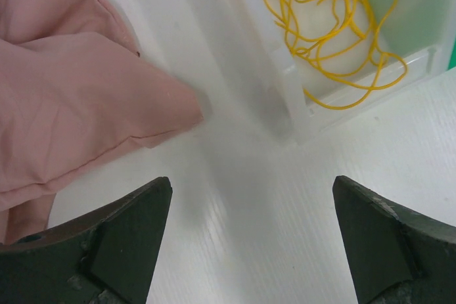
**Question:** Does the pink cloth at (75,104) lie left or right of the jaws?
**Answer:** Left

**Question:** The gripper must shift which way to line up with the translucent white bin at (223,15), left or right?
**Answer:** Left

